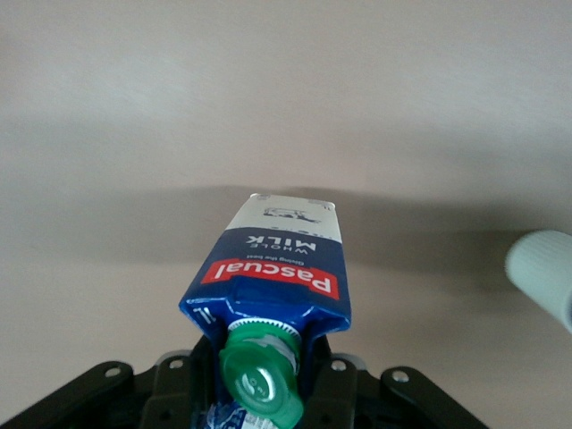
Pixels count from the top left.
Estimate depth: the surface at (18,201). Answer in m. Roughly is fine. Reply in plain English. From where the picture was taken, the surface at (18,201) is about 0.39 m away.
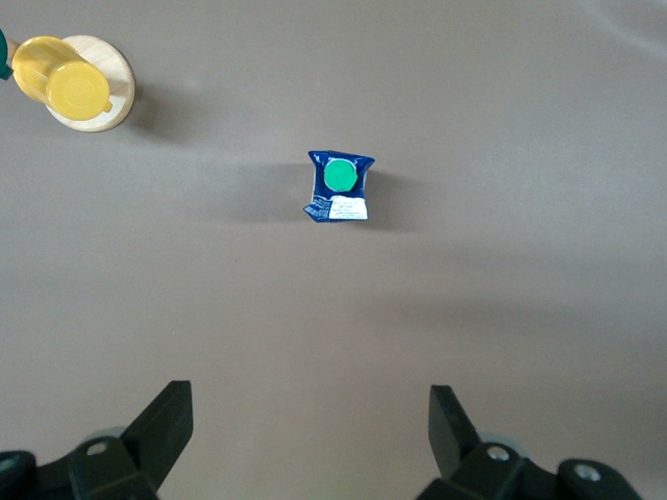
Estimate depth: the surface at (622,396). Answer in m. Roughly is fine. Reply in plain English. From where the picture was taken, the surface at (622,396) is about 0.65 m away.
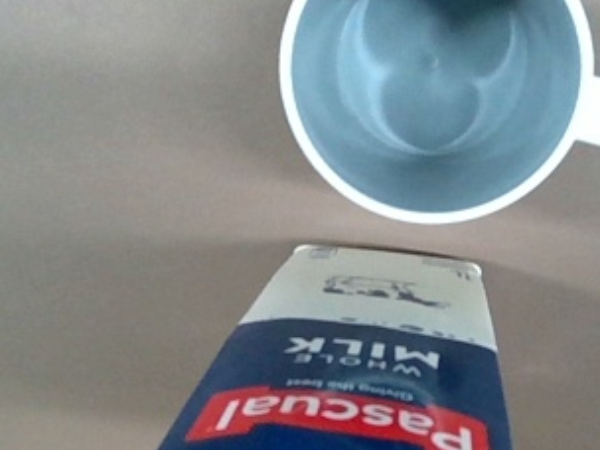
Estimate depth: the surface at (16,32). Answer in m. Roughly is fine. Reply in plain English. From where the picture was taken, the surface at (16,32) is about 0.32 m away.
